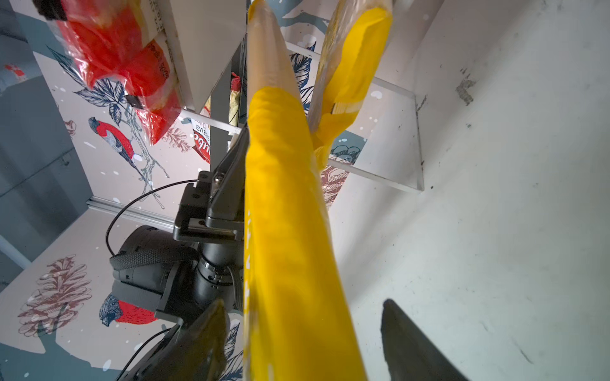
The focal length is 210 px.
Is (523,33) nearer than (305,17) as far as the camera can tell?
Yes

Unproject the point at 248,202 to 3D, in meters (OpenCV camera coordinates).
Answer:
(-0.025, 0.006, 0.095)

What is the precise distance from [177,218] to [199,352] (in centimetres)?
12.5

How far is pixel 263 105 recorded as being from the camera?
0.386 ft

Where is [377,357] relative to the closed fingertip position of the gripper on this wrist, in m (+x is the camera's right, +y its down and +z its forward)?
(0.107, 0.179, 0.212)

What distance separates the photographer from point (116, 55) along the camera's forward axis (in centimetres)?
14.6

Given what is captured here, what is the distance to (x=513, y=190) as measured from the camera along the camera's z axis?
19.3cm

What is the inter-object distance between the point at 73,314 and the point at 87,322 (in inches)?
1.94

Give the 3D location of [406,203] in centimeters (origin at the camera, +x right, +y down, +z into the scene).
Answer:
(16.3, 2.4, 34.1)

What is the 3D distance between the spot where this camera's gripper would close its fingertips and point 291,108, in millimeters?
96

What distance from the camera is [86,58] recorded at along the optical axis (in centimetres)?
13.8

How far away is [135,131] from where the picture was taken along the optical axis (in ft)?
2.314

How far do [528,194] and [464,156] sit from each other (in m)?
0.085

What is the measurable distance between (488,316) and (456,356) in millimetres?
51

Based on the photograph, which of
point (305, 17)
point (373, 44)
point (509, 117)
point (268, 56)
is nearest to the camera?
point (373, 44)

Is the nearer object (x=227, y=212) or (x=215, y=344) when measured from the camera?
(x=215, y=344)

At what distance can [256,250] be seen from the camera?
3.16 inches

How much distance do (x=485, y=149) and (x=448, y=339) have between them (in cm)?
18.9

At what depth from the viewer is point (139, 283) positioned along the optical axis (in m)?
0.215

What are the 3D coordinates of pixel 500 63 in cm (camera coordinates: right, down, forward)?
(22.3, -13.2, 24.3)

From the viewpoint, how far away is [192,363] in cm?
6.6

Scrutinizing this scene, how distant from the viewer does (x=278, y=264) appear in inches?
2.92

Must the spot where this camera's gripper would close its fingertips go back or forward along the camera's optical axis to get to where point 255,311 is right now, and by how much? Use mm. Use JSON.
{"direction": "back", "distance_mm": 21}

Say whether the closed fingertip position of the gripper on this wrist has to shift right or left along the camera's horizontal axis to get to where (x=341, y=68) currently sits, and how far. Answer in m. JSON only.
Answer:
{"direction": "right", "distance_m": 0.024}

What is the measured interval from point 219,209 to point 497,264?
0.800 ft

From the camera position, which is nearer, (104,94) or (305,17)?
(305,17)

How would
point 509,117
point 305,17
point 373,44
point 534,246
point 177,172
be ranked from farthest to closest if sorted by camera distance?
1. point 177,172
2. point 305,17
3. point 509,117
4. point 534,246
5. point 373,44
